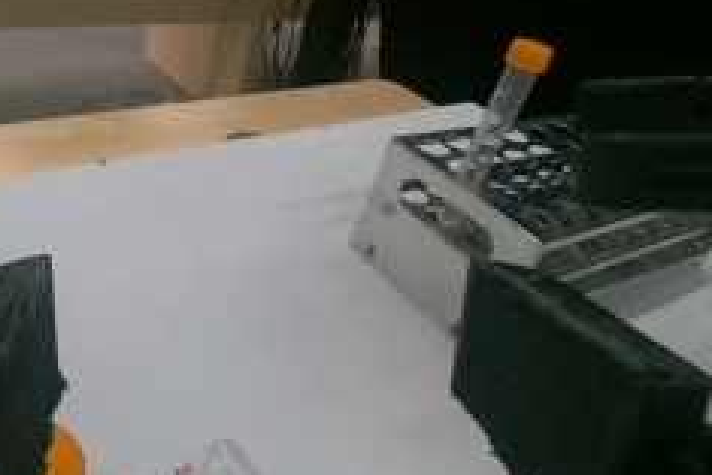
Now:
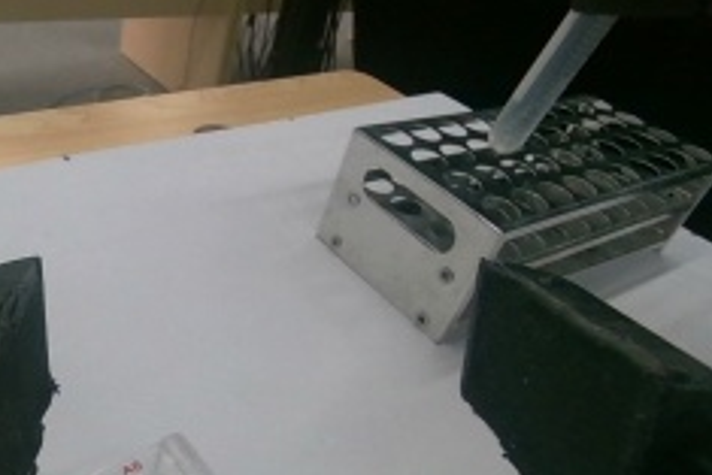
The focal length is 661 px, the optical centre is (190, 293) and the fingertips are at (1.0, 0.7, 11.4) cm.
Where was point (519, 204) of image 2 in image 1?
[558, 215]
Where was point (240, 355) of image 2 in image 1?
[278, 361]
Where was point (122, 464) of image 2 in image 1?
[174, 467]
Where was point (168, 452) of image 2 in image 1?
[217, 455]
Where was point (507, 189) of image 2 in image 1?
[546, 200]
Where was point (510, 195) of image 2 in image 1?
[549, 206]
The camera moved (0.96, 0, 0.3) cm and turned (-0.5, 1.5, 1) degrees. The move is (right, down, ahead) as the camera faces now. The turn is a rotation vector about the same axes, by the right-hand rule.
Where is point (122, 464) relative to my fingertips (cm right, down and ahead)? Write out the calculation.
Match in image 1: (174, 467)
Lens distortion: small
With the camera's turn undone = (174, 467) rotated by (0.5, -1.5, -1) degrees = (160, 461)
Disparity in x = 160 − 122 = 38 px
Pixels from centre = 160 − 190 = -30 px
Depth = (focal length × move right − pixels from centre × move ahead) ÷ disparity = (661 × 0.96 − (-30) × 0.3) ÷ 38 = (634.56 − (-9)) ÷ 38 = 643.56 ÷ 38 = 16.9 cm
Right of the camera = (x − centre x) × depth ÷ focal length = (122 − 190) × 16.9 ÷ 661 = -1.7 cm
Down from the camera = (y − centre y) × depth ÷ focal length = (464 − 293) × 16.9 ÷ 661 = 4.4 cm
From the fingertips = (right, down, depth) − fingertips = (-1.7, 4.4, 16.9) − (1.0, 0.7, 11.4) = (-2.7, 3.7, 5.5) cm
Between the fingers? no
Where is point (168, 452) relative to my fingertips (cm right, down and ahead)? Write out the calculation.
Match in image 1: (217, 455)
Lens distortion: small
With the camera's turn undone = (217, 455) rotated by (0.5, -1.5, -1) degrees = (202, 448)
Disparity in x = 202 − 168 = 34 px
Pixels from centre = 202 − 190 = 12 px
Depth = (focal length × move right − pixels from centre × move ahead) ÷ disparity = (661 × 0.96 − 12 × 0.3) ÷ 34 = (634.56 − 3.6) ÷ 34 = 630.96 ÷ 34 = 18.6 cm
Right of the camera = (x − centre x) × depth ÷ focal length = (168 − 190) × 18.6 ÷ 661 = -0.6 cm
Down from the camera = (y − centre y) × depth ÷ focal length = (452 − 293) × 18.6 ÷ 661 = 4.5 cm
From the fingertips = (right, down, depth) − fingertips = (-0.6, 4.5, 18.6) − (1.0, 0.7, 11.4) = (-1.6, 3.8, 7.2) cm
Between the fingers? no
